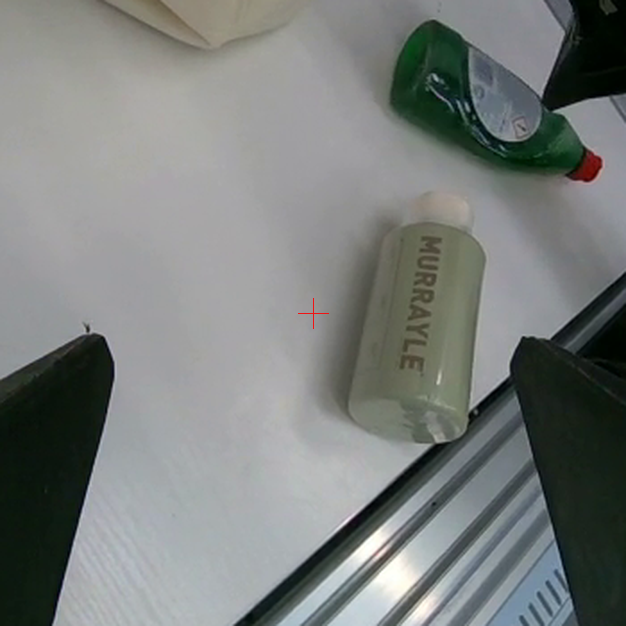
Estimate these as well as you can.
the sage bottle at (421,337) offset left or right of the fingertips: 0.055 m to the right.
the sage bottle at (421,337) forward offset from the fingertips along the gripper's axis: 0.142 m.
